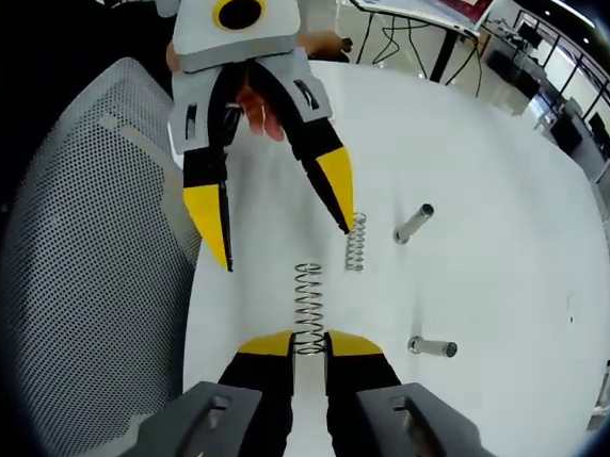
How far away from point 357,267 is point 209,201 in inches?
5.50

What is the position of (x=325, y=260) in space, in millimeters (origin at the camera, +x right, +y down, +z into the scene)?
(19, 29, 202)

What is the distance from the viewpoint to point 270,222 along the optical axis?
21.8 centimetres

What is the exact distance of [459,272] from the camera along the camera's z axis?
0.195 metres

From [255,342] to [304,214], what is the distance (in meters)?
0.145

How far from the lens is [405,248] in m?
0.206

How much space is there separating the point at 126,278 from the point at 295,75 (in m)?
0.211

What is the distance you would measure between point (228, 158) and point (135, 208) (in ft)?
0.419

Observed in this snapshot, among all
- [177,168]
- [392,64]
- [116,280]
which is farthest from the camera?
[392,64]

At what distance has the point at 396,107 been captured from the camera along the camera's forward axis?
0.297m

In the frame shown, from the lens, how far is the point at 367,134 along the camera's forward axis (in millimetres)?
267

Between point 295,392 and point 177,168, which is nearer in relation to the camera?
point 295,392

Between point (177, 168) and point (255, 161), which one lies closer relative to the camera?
point (177, 168)

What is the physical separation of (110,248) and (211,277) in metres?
0.101

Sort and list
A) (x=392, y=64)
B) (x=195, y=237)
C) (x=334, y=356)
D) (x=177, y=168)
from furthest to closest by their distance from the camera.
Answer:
(x=392, y=64) → (x=195, y=237) → (x=177, y=168) → (x=334, y=356)

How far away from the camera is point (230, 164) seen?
249mm

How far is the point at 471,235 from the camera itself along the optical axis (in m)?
0.211

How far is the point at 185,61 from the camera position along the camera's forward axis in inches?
3.54

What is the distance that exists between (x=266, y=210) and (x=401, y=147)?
0.618 ft

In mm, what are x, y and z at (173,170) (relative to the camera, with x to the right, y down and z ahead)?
(-140, -63, 207)

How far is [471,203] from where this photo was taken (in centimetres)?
22.8

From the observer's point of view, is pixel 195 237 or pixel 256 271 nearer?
pixel 256 271

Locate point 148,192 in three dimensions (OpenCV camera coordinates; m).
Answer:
(-0.149, -0.036, 0.177)
